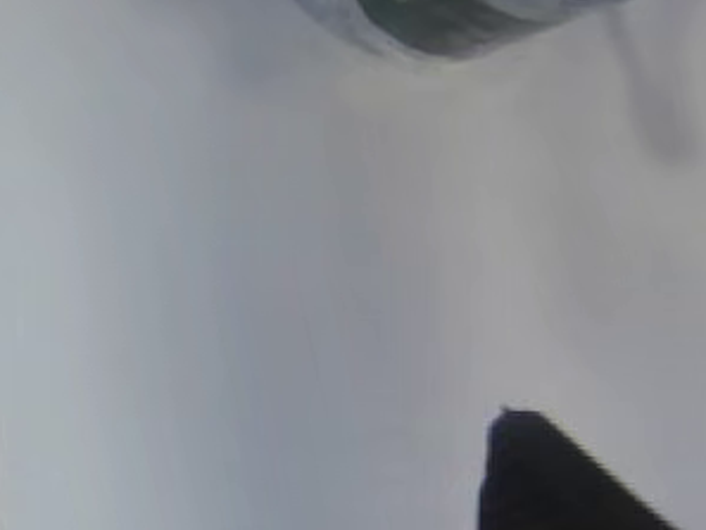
the surface at (200, 436) / the surface at (84, 129) distance: 9 centimetres
the surface at (27, 462) / the surface at (381, 103) distance: 13 centimetres
the surface at (1, 245) / the surface at (108, 255) distance: 3 centimetres
the surface at (200, 436) distance to camera: 31 centimetres
depth to the surface at (27, 462): 29 centimetres
the surface at (1, 245) depth from viewpoint: 29 centimetres
the surface at (360, 376) camera depth: 32 centimetres
lens-to-surface at (84, 129) distance: 29 centimetres
